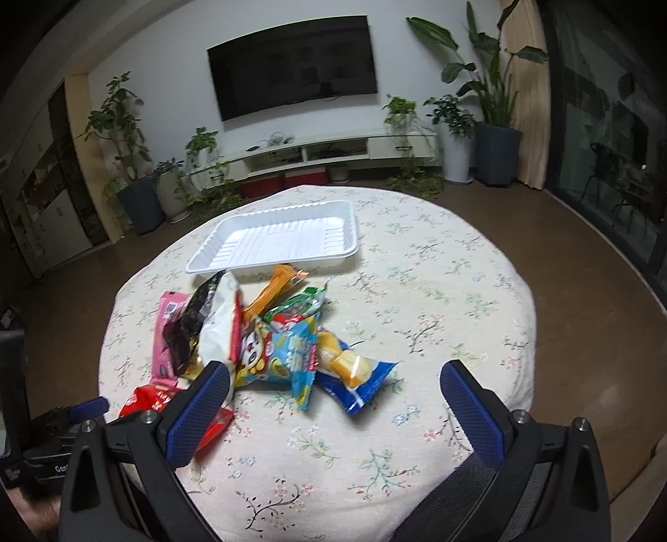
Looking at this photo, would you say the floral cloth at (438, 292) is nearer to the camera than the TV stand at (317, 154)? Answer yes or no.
Yes
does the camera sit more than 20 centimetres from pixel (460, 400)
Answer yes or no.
No
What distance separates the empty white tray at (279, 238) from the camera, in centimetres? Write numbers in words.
Forty-three centimetres
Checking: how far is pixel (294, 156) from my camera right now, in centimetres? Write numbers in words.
One hundred ninety-five centimetres
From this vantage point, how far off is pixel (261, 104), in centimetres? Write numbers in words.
One hundred sixty-six centimetres
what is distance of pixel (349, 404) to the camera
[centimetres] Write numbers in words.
Eighteen centimetres
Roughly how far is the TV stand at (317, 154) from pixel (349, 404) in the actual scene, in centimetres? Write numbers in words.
Two hundred nine centimetres
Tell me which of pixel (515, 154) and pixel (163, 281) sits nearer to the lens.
Pixel (163, 281)
